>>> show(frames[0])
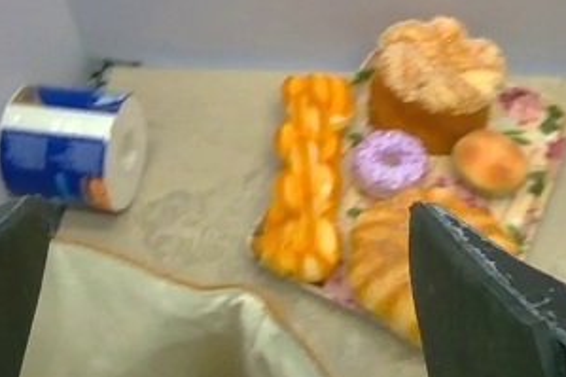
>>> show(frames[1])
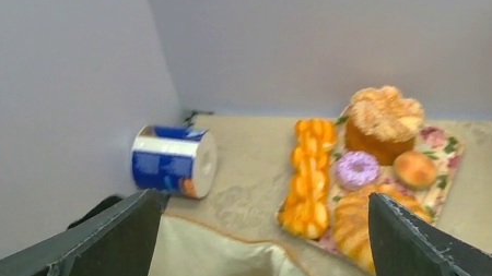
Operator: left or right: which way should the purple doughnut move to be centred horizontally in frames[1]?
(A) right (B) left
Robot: (B)
